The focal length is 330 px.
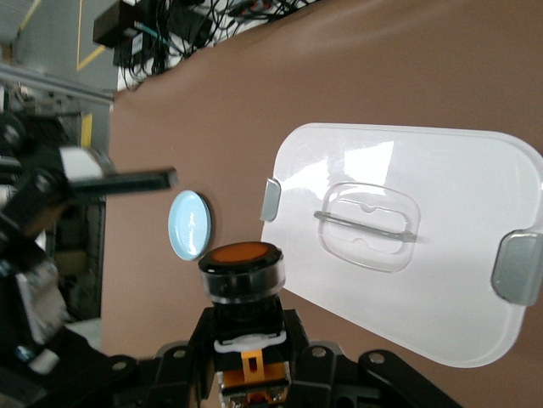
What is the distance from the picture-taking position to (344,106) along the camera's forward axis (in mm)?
592

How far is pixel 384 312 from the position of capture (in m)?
0.37

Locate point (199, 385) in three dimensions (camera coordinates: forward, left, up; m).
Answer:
(0.120, 0.027, -0.066)

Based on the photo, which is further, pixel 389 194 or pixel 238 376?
pixel 389 194

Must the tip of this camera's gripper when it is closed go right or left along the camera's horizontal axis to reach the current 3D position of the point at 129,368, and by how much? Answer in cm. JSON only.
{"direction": "left", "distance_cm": 3.7}

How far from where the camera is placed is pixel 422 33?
505mm

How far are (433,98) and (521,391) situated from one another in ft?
1.34

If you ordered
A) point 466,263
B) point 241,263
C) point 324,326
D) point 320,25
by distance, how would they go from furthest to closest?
point 320,25 → point 324,326 → point 466,263 → point 241,263

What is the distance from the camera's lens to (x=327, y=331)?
23.27 inches

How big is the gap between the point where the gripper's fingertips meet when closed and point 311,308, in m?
0.48

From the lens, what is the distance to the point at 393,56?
536mm

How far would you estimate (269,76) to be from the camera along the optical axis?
723 millimetres

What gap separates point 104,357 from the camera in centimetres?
29.7

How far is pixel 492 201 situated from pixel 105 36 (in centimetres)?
125.7

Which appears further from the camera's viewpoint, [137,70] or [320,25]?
[137,70]

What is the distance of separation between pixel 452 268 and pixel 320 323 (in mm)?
331

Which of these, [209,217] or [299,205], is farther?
[209,217]

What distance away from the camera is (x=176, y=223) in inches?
36.37

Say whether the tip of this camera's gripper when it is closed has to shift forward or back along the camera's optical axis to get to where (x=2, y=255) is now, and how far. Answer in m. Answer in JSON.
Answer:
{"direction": "forward", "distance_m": 0.071}

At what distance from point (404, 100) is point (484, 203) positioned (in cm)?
26.8

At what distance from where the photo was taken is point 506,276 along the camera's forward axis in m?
0.29

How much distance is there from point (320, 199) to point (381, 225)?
0.09m

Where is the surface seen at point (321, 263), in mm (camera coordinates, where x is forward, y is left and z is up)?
(430, -62, -76)

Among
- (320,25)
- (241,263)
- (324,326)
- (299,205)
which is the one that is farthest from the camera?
(320,25)

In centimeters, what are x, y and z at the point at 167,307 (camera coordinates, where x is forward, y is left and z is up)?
(95.8, 31.0, -29.8)

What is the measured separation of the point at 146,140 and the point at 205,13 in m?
0.44

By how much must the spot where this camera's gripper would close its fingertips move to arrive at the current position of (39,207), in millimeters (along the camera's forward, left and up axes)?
(65, 154, 58)
